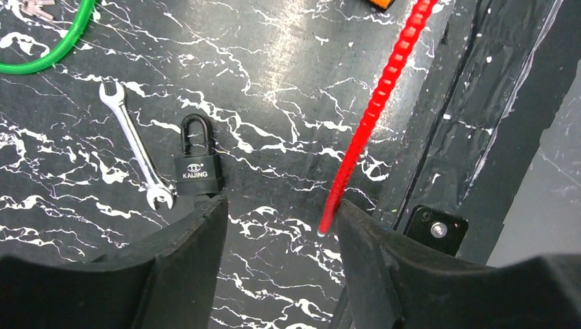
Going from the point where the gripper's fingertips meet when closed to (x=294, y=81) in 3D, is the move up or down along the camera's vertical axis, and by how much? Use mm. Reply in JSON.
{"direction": "up", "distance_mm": 123}

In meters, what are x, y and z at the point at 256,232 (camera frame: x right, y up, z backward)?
(-0.039, -0.089, -0.404)

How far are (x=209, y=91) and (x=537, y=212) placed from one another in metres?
0.439

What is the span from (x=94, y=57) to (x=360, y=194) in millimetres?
386

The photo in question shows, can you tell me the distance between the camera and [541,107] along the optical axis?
1.123 feet

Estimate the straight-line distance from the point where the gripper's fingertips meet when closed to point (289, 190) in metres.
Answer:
0.240

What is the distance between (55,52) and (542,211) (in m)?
0.646

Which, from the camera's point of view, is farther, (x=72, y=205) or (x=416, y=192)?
(x=72, y=205)

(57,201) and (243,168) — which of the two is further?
(57,201)

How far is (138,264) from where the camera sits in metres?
0.064

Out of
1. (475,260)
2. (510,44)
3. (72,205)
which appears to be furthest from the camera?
(72,205)

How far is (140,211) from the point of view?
414 millimetres

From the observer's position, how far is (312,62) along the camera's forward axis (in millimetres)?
357

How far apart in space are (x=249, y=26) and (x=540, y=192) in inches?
16.19

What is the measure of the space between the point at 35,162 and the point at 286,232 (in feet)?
1.211

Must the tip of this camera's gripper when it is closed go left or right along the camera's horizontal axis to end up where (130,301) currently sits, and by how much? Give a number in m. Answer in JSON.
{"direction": "left", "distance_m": 0.028}

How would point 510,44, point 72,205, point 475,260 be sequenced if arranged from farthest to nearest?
1. point 72,205
2. point 475,260
3. point 510,44

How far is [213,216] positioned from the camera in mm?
119

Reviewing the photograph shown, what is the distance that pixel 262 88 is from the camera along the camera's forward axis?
368mm

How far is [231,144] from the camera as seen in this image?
385 mm

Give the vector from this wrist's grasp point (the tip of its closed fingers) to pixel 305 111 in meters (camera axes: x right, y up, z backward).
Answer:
(0.028, 0.087, -0.219)

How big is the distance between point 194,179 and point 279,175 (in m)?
0.107

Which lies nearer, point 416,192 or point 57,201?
point 416,192

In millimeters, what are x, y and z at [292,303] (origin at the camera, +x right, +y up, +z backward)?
(10, -195, -421)

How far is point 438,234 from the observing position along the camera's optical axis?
38.4 centimetres

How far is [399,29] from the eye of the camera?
0.342 metres

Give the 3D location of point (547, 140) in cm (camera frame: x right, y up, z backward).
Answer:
(31.3, 3.2, -34.9)
